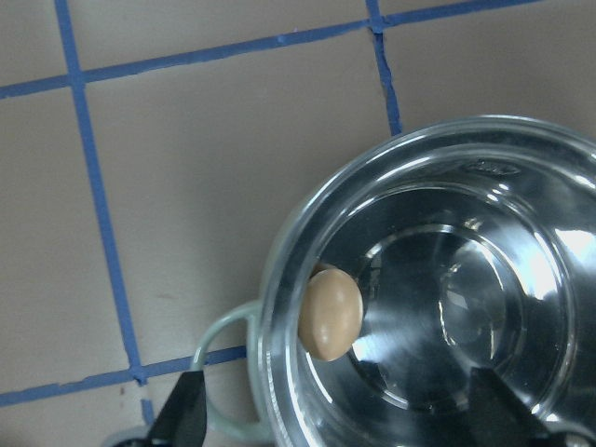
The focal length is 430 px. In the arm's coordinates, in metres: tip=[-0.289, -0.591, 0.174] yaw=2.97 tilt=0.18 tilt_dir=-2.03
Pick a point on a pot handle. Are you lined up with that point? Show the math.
Pot handle: at (249, 432)
Where the gripper would land: (313, 328)
Gap right in the image ≈ -0.038 m
Gap up in the image ≈ -0.046 m
Image right, in the arm's axes = (cos(yaw), sin(yaw)) = (cos(2.97), sin(2.97)) = (-0.985, 0.171)
Image up, in the arm's axes = (-sin(yaw), cos(yaw)) = (-0.171, -0.985)
Move = gap right × image right + gap up × image up = -0.038 × (-0.985, 0.171) + (-0.046) × (-0.171, -0.985) = (0.045, 0.039) m
Goal = tip + move = (-0.289, -0.591) + (0.045, 0.039) = (-0.244, -0.552) m
Distance to move = √(0.045² + 0.039²) = 0.060 m
Lined up (within 0.02 m)? 0.060 ≥ 0.02, so no
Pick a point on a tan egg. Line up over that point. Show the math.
Tan egg: at (330, 323)
Where the gripper would land: (313, 328)
Gap right in the image ≈ 0.011 m
Gap up in the image ≈ 0.002 m
Image right, in the arm's axes = (cos(yaw), sin(yaw)) = (cos(2.97), sin(2.97)) = (-0.985, 0.171)
Image up, in the arm's axes = (-sin(yaw), cos(yaw)) = (-0.171, -0.985)
Move = gap right × image right + gap up × image up = 0.011 × (-0.985, 0.171) + 0.002 × (-0.171, -0.985) = (-0.011, 0.000) m
Goal = tip + move = (-0.289, -0.591) + (-0.011, 0.000) = (-0.300, -0.591) m
Distance to move = √((-0.011)² + 0.000²) = 0.011 m
Already lined up (within 0.02 m)? 0.011 < 0.02, so yes
